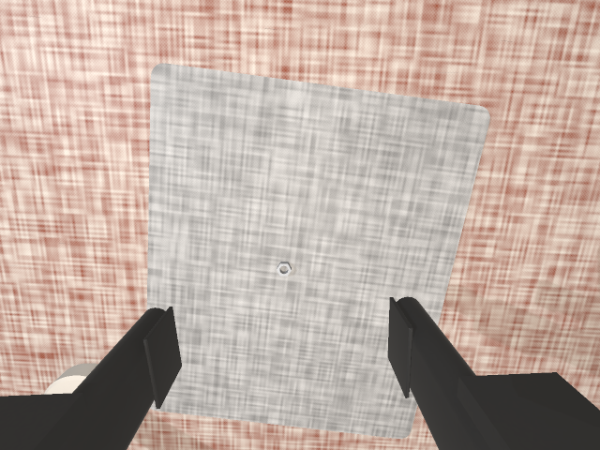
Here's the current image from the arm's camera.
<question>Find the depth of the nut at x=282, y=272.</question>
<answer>I'd say 310 millimetres.</answer>
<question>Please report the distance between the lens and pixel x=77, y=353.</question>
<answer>341 millimetres from the camera.</answer>
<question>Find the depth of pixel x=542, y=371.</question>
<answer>Roughly 339 millimetres from the viewpoint.</answer>
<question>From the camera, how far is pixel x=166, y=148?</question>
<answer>That's 287 millimetres.</answer>
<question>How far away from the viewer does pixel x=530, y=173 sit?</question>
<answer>About 291 millimetres from the camera.</answer>
